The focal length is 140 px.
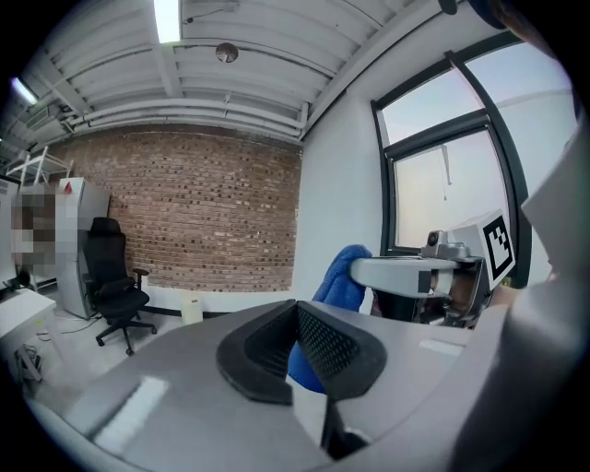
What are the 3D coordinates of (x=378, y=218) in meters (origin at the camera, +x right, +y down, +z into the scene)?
(0.664, -0.119, 0.992)

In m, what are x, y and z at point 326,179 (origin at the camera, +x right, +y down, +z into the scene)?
(0.353, -0.588, 1.414)

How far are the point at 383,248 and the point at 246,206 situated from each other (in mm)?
1557

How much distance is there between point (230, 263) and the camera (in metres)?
1.626

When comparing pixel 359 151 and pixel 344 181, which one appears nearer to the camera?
pixel 359 151

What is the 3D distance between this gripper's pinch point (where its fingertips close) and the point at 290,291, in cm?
198.2

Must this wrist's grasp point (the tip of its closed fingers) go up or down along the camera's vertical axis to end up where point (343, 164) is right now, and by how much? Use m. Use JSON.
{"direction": "up", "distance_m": 0.704}

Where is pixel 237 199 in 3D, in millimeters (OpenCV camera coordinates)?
(-705, -432, 1646)

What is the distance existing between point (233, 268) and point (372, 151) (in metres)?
1.938

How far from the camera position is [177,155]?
131.4 centimetres

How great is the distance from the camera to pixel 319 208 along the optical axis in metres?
1.504

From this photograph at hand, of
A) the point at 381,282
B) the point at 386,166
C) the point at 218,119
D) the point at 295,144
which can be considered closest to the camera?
the point at 381,282

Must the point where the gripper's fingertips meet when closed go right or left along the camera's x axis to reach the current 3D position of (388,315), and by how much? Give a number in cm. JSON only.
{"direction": "right", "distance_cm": 11.7}

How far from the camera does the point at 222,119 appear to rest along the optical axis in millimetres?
1349

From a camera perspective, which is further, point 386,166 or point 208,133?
point 208,133

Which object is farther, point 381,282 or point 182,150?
point 182,150

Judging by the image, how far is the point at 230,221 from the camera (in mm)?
1620

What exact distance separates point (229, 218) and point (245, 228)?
9.23 inches

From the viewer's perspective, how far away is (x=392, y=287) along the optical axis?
0.103 m

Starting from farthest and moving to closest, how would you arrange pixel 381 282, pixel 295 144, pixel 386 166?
pixel 295 144 → pixel 386 166 → pixel 381 282

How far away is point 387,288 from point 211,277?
1.871 m

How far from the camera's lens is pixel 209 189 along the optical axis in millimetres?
1511

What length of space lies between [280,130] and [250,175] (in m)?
0.717

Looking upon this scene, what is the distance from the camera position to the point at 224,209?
62.57 inches

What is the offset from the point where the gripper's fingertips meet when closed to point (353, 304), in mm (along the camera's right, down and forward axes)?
(54, 20, 20)

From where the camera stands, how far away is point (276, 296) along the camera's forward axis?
1.839 meters

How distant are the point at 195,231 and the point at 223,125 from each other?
1.463 m
